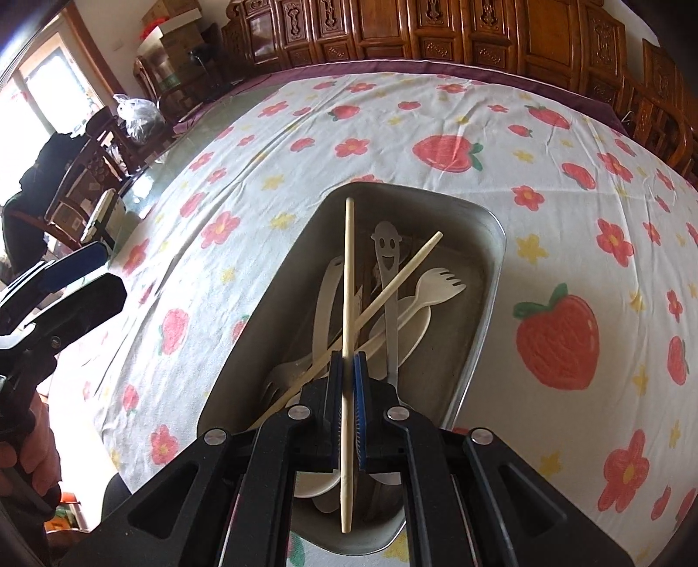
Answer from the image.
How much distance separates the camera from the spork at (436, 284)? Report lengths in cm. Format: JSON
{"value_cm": 16.2}
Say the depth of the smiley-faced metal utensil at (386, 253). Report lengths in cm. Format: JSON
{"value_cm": 17.1}
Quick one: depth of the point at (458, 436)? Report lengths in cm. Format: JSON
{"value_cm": 7.3}
